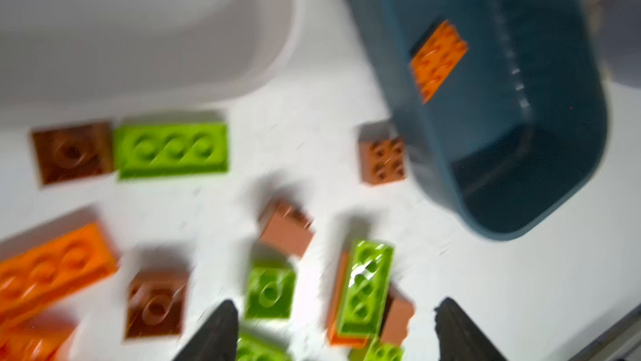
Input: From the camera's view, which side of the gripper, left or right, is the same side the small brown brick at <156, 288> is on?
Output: left
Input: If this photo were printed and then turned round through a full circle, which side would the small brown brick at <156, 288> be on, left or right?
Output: left
